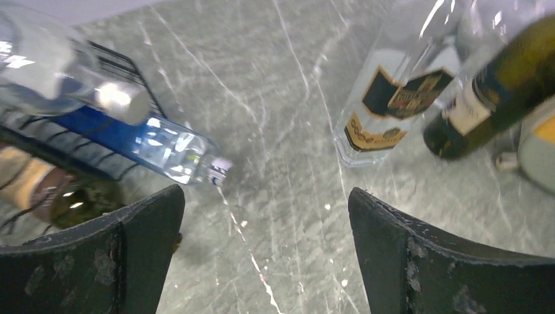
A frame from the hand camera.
The gripper lines up with the wine rack near (x=21, y=124) by moving to the left.
The vertical direction in the picture that takes the black-and-gold label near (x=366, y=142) to the dark wine bottle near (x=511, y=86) is up.
To avoid the black-and-gold label, the gripper should sidestep left.
Relative to the wine rack near (x=21, y=124), the dark wine bottle near (x=511, y=86) is, in the camera's directions, 23.9 inches to the right, 1.0 inches up and 4.3 inches back.
